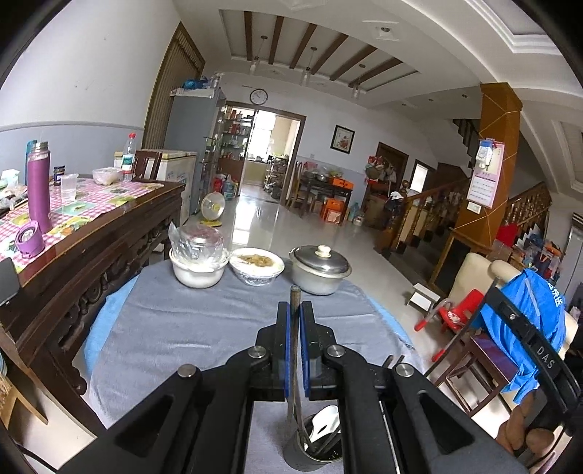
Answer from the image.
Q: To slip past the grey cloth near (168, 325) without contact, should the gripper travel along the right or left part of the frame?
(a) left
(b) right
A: b
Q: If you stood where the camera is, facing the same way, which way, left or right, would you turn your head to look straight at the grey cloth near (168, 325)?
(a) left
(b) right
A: a
